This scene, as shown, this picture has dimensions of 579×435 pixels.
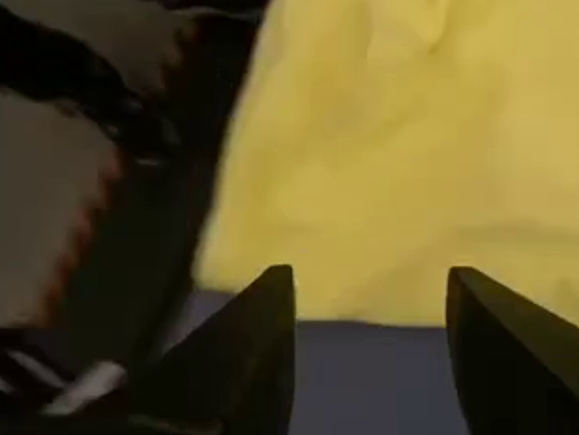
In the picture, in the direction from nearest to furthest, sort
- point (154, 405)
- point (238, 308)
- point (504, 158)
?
point (154, 405) < point (238, 308) < point (504, 158)

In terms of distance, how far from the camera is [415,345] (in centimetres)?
19.5

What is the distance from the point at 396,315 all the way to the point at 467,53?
8.8 centimetres

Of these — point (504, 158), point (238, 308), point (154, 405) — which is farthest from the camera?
point (504, 158)

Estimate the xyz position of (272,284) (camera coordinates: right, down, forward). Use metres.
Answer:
(-0.003, 0.010, 0.097)

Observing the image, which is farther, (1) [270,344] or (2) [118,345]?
(2) [118,345]

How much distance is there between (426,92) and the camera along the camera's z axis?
195mm

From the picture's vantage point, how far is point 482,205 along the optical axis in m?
0.186

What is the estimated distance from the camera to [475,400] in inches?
3.57

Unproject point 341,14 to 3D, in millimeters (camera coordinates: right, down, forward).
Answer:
(18, -68, 200)

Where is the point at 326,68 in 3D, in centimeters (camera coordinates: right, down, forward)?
(1.2, -4.9, 19.9)

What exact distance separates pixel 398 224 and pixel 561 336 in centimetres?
11.6

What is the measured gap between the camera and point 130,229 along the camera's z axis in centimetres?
24.2

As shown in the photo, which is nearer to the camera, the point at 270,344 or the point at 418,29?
the point at 270,344

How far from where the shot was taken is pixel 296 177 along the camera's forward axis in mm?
198

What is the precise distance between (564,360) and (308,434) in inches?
5.62

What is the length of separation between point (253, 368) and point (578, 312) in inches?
5.47

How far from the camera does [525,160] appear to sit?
18.2cm

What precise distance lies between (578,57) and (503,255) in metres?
0.068

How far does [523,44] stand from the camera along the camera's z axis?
0.625ft

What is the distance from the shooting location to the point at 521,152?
0.600ft

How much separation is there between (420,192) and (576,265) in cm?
5.1
